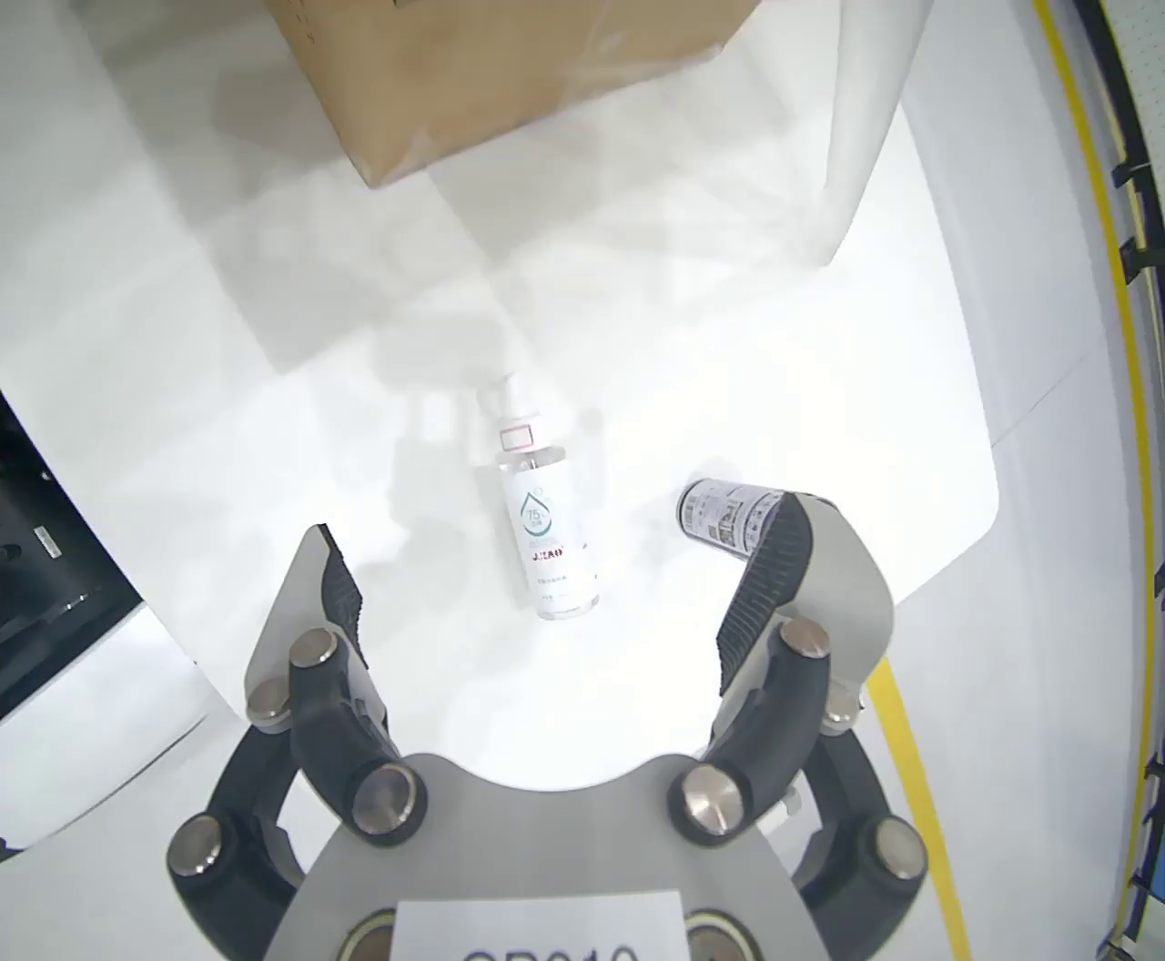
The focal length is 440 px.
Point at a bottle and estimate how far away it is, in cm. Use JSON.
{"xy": [535, 471], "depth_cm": 22.3}
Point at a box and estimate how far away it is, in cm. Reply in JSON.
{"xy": [414, 81], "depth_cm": 14.6}
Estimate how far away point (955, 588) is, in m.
1.30
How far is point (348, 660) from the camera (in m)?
0.08
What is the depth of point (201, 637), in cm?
23.5
